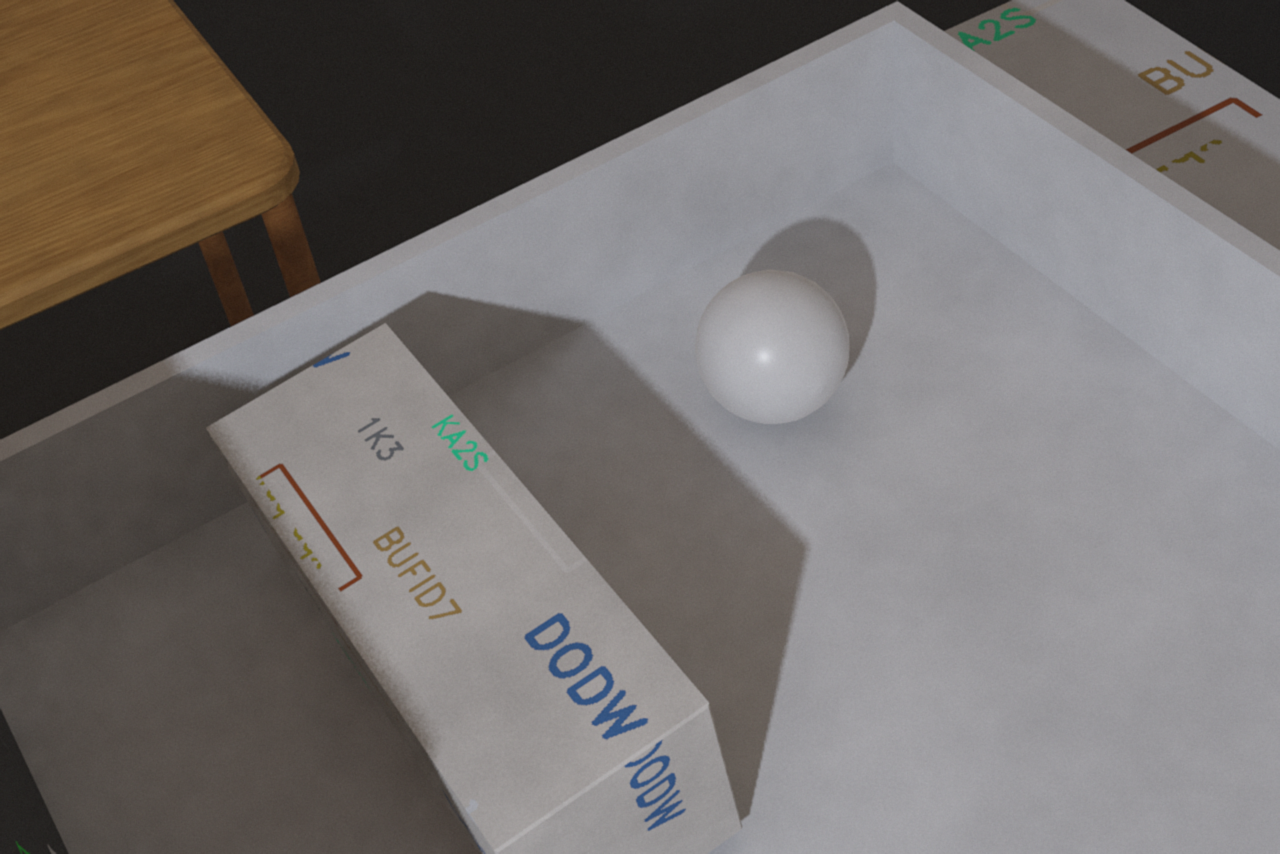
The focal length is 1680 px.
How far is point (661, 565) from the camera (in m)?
0.592
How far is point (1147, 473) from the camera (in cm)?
59.8
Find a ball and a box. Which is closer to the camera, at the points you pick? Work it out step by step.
Ball: at (772, 347), depth ≈ 59.2 cm
Box: at (476, 617), depth ≈ 48.9 cm
Depths: 48.9 < 59.2
Closer to the camera: box
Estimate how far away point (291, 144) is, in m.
2.115
